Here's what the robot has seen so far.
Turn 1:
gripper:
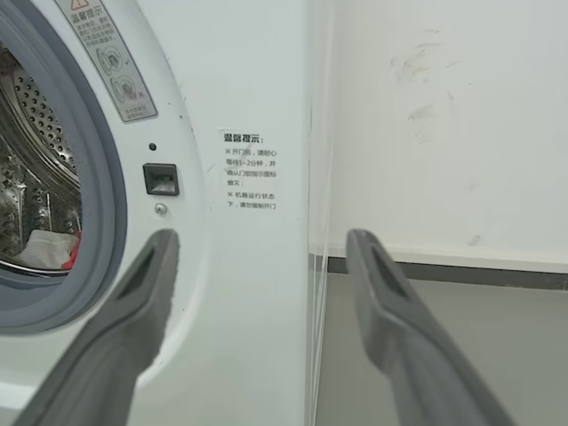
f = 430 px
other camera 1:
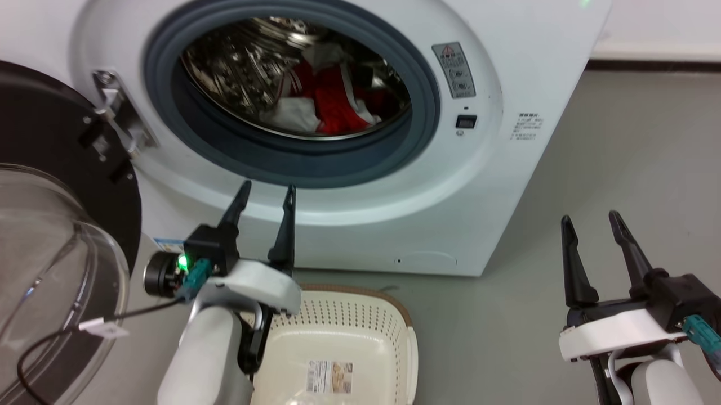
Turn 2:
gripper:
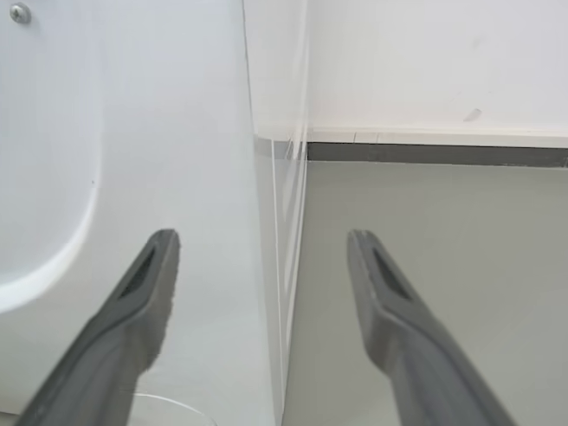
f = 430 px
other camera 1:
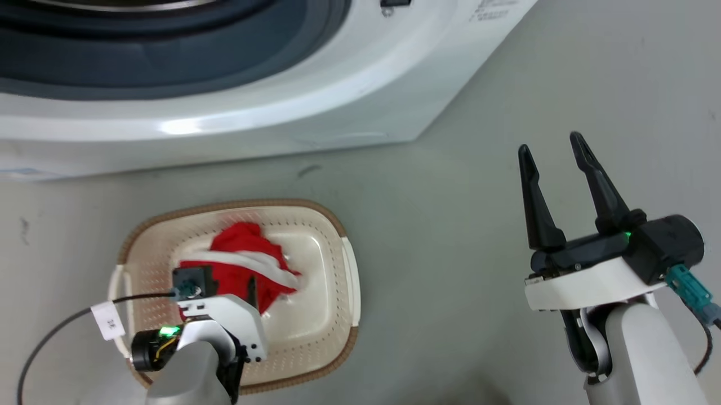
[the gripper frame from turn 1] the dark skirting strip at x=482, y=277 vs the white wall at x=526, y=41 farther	The dark skirting strip.
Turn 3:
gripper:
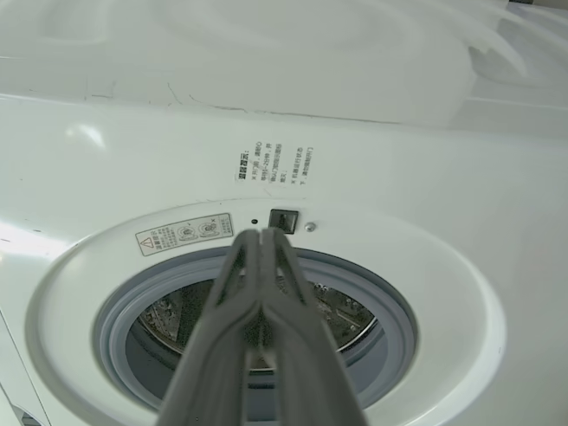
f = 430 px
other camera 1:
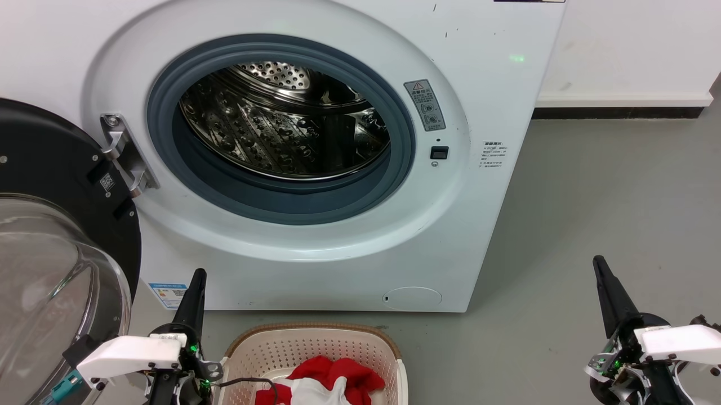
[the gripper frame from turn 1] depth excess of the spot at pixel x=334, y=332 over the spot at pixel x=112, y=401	75.5 cm.
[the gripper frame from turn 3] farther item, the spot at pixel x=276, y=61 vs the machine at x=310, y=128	The spot at pixel x=276, y=61.
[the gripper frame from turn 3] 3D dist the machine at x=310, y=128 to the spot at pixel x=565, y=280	26.9 cm.
